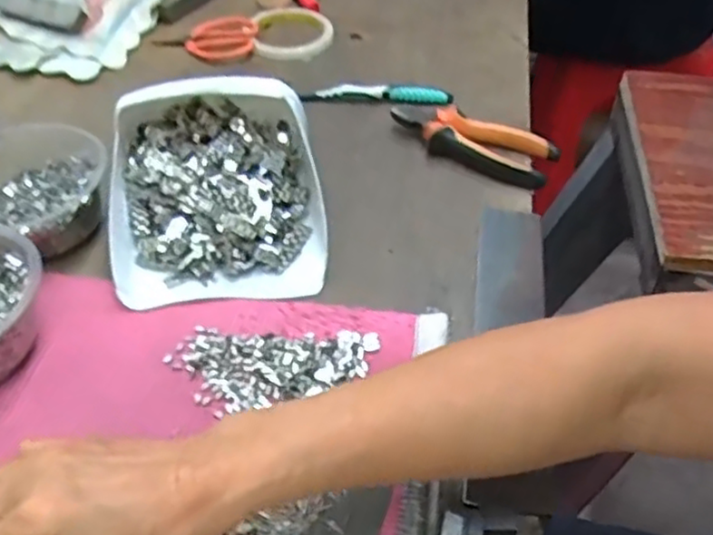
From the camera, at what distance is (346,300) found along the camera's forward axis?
0.505 metres

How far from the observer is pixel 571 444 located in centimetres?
34.6

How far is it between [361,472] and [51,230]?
0.303 metres

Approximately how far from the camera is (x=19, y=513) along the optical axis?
301 millimetres

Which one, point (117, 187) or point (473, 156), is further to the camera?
point (473, 156)

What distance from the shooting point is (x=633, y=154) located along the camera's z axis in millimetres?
723

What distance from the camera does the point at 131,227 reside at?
0.520 metres

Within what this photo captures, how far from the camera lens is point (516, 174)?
0.582 meters

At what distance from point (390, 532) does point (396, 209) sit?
268 mm

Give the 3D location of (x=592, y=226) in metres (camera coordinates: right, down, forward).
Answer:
(0.328, -0.057, 0.952)

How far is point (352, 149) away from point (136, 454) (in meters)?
0.360

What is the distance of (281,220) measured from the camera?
531mm

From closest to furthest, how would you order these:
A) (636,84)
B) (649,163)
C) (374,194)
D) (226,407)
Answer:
(226,407) → (374,194) → (649,163) → (636,84)

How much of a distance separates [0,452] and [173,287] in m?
0.147

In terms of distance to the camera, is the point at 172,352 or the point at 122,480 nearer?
the point at 122,480

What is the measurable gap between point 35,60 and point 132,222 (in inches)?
11.97

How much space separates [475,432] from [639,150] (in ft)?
1.559

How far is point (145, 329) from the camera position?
1.546 ft

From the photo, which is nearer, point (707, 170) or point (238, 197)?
point (238, 197)

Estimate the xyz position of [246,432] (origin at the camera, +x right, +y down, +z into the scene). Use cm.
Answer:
(-5.3, 7.9, 33.7)

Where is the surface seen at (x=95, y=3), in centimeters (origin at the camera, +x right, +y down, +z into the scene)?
(-27.9, -28.3, 74.3)

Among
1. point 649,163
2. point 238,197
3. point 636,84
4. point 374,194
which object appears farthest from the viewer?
point 636,84

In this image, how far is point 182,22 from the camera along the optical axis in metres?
0.766
